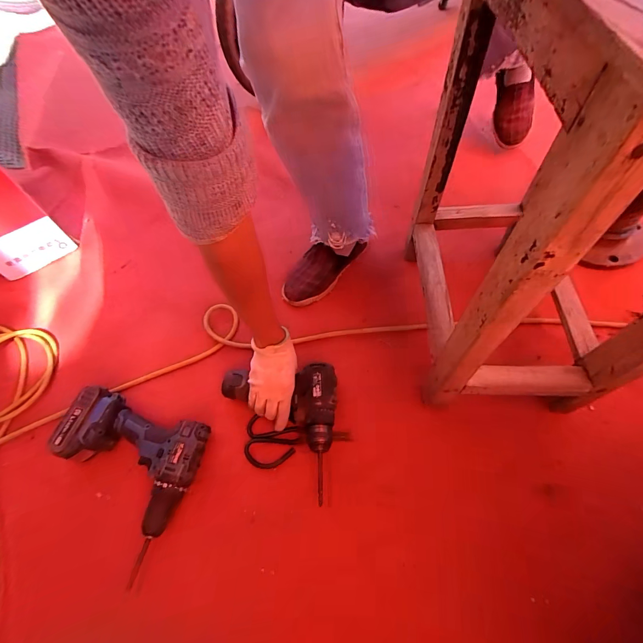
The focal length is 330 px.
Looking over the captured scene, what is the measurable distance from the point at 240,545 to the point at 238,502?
5.5 cm

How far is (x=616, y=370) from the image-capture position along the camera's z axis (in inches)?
16.12

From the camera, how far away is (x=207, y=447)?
1.796 feet

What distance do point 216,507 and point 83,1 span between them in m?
0.556

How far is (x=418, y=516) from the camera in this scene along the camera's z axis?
0.488 meters

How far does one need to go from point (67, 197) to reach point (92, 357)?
22.96 inches

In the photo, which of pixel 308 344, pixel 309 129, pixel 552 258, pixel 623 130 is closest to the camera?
pixel 623 130

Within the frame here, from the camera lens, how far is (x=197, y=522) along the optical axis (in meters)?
0.491

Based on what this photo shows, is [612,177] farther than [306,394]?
No

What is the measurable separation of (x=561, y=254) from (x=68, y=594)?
0.717 m

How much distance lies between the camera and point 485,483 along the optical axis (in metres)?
0.517

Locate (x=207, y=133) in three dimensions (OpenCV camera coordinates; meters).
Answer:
(-0.080, -0.133, 0.234)

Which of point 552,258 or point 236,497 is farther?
point 236,497

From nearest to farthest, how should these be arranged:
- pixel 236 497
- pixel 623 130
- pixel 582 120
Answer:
pixel 623 130, pixel 582 120, pixel 236 497

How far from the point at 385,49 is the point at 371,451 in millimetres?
1350

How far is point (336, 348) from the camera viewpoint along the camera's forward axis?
633mm

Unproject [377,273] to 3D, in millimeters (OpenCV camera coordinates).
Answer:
(125, -107, 737)

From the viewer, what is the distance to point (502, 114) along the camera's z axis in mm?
832

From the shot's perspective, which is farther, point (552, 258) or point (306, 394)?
point (306, 394)

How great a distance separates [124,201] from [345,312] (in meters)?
0.645

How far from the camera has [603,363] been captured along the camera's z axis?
430 mm

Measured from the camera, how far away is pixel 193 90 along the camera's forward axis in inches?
8.25

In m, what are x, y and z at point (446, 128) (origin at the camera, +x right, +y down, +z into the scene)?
(0.181, -0.279, 0.478)
